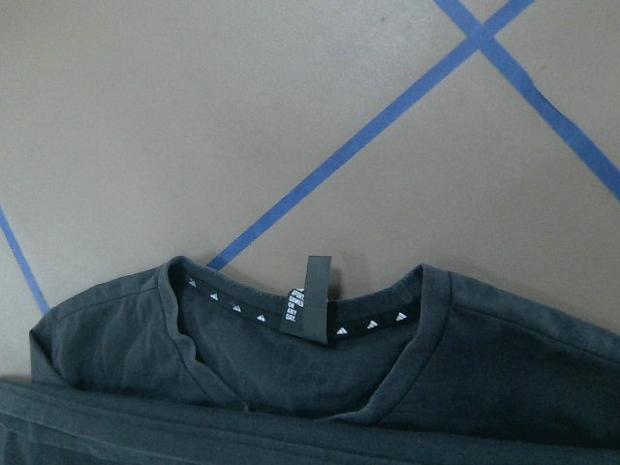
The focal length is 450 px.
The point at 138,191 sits 35cm from the camera.
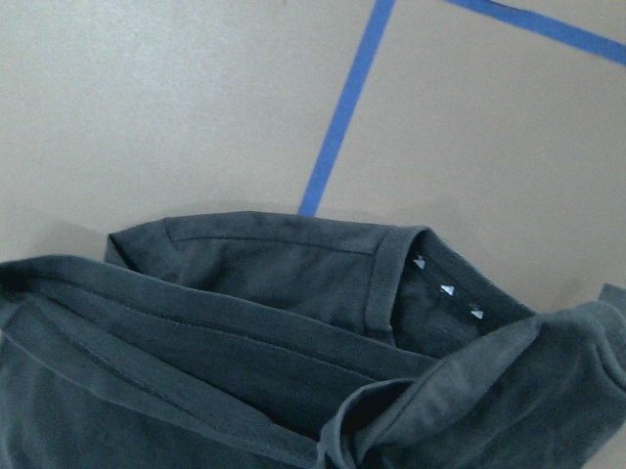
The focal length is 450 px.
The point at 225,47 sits 25cm from the camera.
